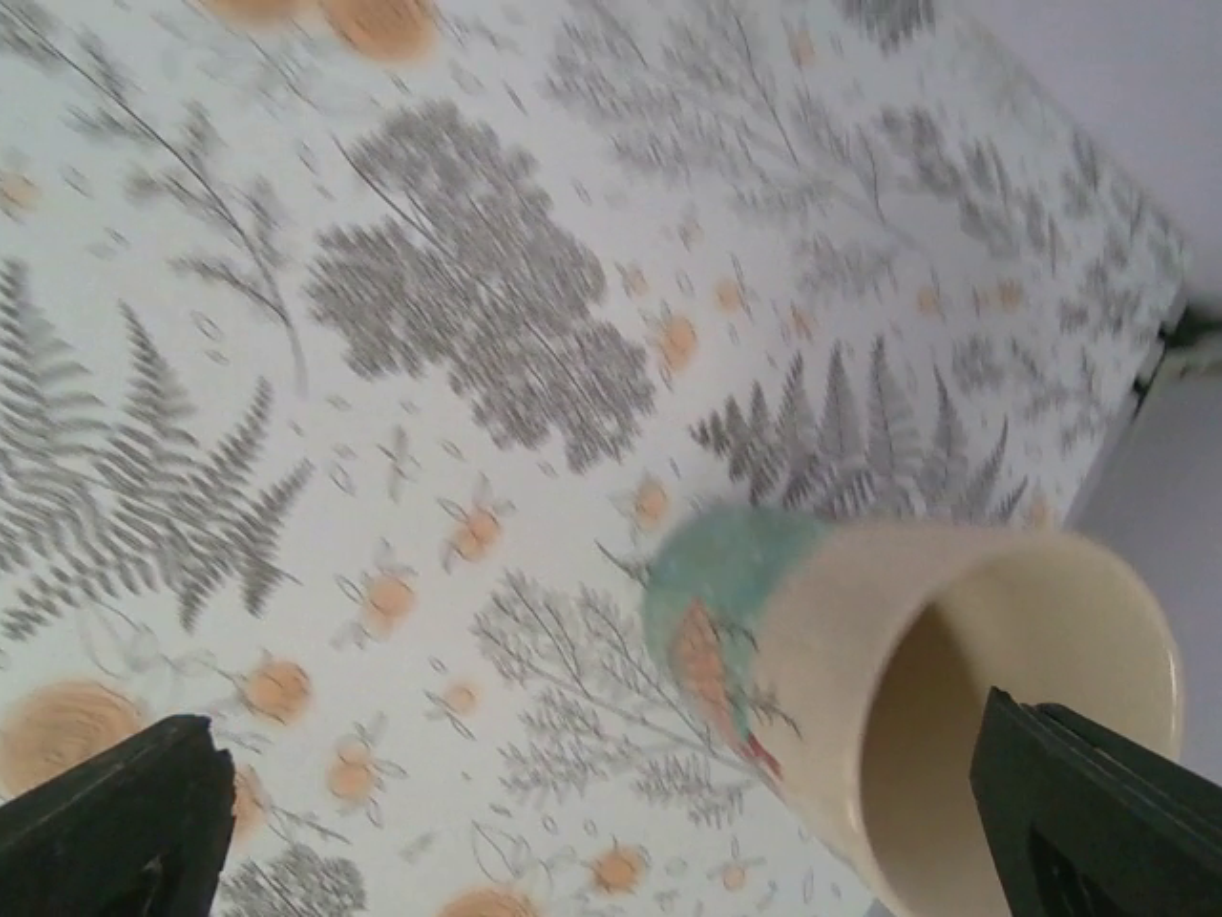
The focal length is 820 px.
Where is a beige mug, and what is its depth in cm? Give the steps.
Location: (839, 635)
Edge pixels: (779, 792), (1037, 531)
Size in pixels = sqrt((1037 - 779)^2 + (792 - 531)^2) = 367 px
Real size: about 8.4 cm
Distance = focal length * real size / size in pixels = 820 * 8.4 / 367 = 18.8 cm
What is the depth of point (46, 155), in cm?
22.6
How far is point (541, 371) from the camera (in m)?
0.276
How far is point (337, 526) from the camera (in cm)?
25.8
